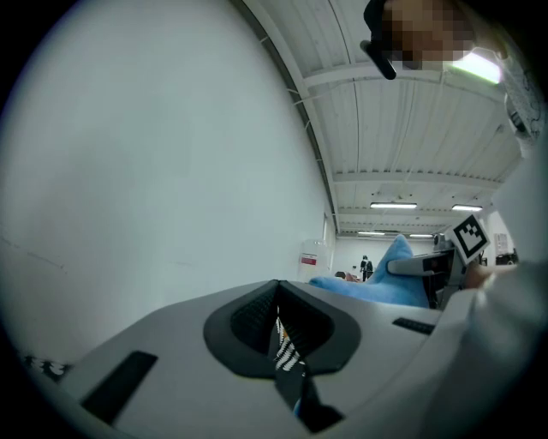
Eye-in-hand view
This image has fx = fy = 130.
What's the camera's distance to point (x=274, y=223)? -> That's 87.9 cm.
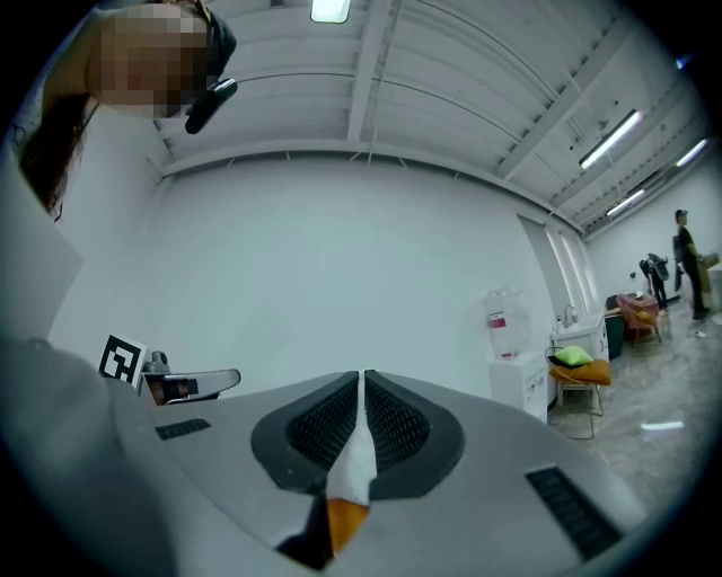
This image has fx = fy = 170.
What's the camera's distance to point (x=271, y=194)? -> That's 113.1 cm.
